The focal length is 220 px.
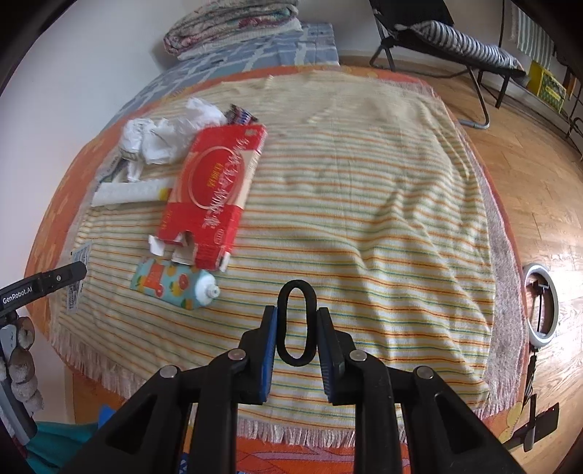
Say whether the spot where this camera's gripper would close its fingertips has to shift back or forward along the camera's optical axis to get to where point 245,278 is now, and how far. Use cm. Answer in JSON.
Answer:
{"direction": "forward", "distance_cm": 4.0}

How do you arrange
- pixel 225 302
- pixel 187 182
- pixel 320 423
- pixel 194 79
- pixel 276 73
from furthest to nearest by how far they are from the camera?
pixel 194 79 → pixel 276 73 → pixel 187 182 → pixel 225 302 → pixel 320 423

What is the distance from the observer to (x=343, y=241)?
0.552 feet

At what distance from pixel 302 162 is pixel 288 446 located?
253 mm

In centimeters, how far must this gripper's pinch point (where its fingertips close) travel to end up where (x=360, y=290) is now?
5.2

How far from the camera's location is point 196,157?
0.20 metres

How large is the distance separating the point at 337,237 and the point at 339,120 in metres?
0.16

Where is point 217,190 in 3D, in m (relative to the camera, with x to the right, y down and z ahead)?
(-0.065, -0.054, 0.180)

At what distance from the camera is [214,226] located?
6.67 inches

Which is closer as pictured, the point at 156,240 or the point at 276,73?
the point at 156,240

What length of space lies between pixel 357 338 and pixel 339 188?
0.13m

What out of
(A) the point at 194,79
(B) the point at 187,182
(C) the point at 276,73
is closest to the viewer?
(B) the point at 187,182

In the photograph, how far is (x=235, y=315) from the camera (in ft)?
0.52

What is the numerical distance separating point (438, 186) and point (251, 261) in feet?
0.63

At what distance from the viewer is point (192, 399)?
60 millimetres

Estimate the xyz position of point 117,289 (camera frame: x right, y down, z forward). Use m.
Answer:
(-0.189, 0.038, 0.184)

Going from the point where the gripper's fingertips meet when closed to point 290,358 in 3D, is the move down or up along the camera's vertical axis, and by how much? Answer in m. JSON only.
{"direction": "down", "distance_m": 0.022}

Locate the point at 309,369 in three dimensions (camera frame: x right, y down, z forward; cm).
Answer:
(1.1, 7.9, 13.8)

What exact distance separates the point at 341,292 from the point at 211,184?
14.1 cm

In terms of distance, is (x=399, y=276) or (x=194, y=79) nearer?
(x=399, y=276)

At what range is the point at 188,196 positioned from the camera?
0.18 m

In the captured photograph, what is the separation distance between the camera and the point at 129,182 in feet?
0.73

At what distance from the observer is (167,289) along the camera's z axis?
168mm

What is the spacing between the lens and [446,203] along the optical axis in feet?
0.57

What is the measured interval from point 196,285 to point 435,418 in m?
0.16

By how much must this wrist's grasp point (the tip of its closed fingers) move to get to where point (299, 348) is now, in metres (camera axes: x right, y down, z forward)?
(0.003, 0.028, 0.015)
